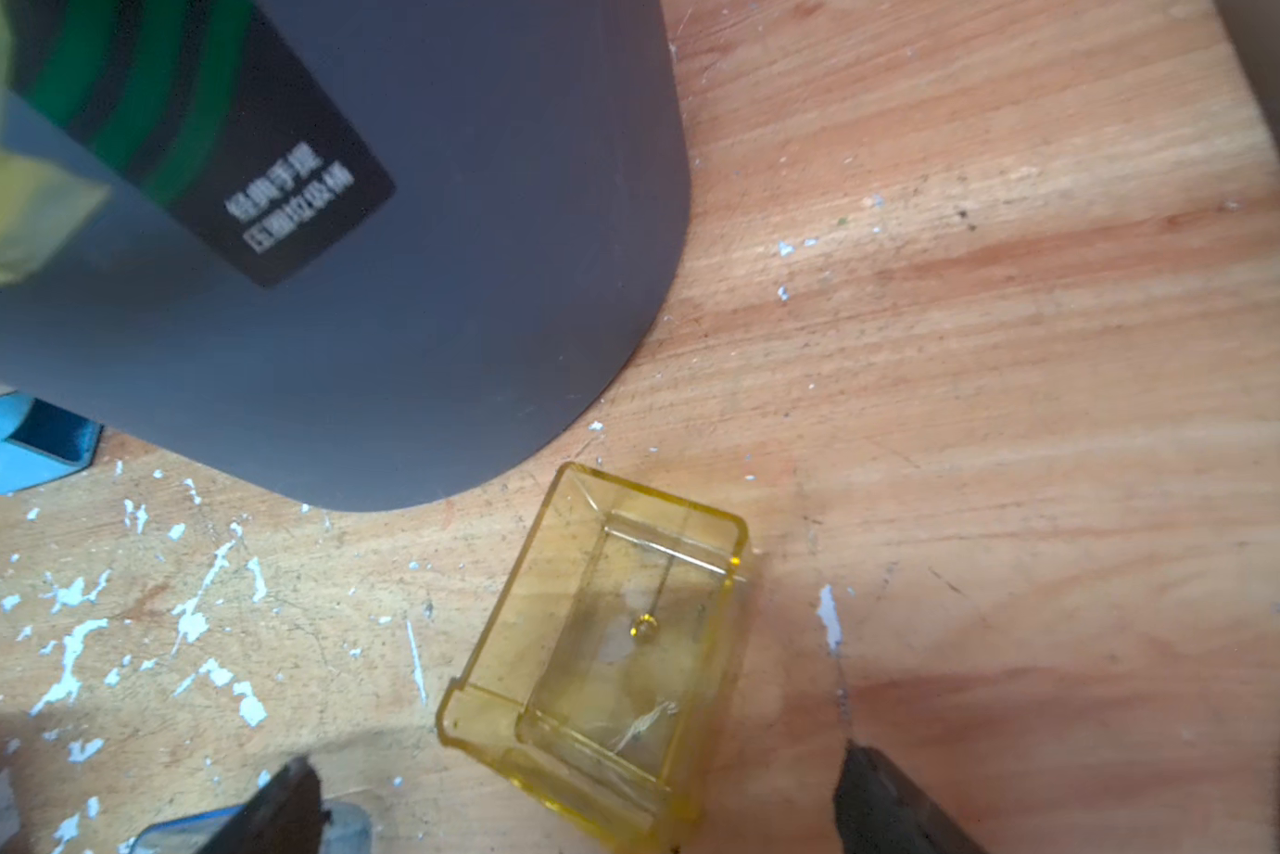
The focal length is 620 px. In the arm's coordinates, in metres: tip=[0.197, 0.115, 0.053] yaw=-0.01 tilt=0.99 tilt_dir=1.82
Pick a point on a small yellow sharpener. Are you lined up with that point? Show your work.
Small yellow sharpener: at (584, 702)
Where the gripper would land if lowered straight down: (661, 784)
Offset right in the image ~ -0.018 m
Offset up in the image ~ 0.016 m
Image right, in the arm's axes = (cos(yaw), sin(yaw)) = (cos(-0.01), sin(-0.01)) = (1.000, -0.010)
Image up, in the arm's axes = (-sin(yaw), cos(yaw)) = (0.010, 1.000)
Move = offset right * image right + offset up * image up = -0.018 * (1.000, -0.010) + 0.016 * (0.010, 1.000) = (-0.018, 0.016) m
Target = tip + move = (0.197, 0.115) + (-0.018, 0.016) = (0.179, 0.131) m
Distance to move = sqrt((-0.018)**2 + 0.016**2) = 0.024 m
Lined up (within 0.02 m)? 0.024 >= 0.02, so no
